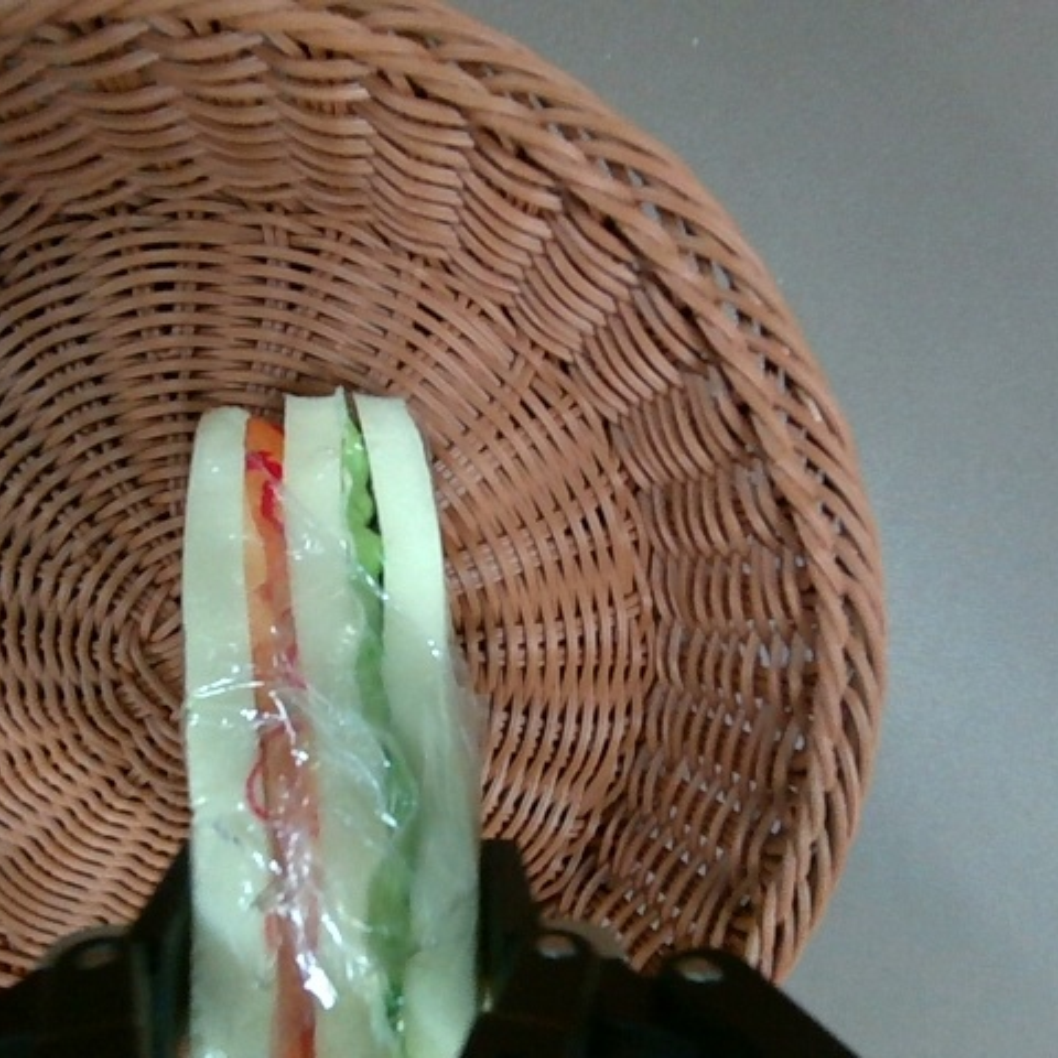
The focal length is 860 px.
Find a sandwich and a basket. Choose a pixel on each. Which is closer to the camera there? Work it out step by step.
Sandwich: pixel (329, 710), depth ≈ 14.9 cm
Basket: pixel (58, 225), depth ≈ 19.0 cm
Compare the depths: 14.9 < 19.0
Answer: sandwich
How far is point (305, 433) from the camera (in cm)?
16.8
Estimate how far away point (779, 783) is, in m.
0.189
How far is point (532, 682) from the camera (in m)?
0.216
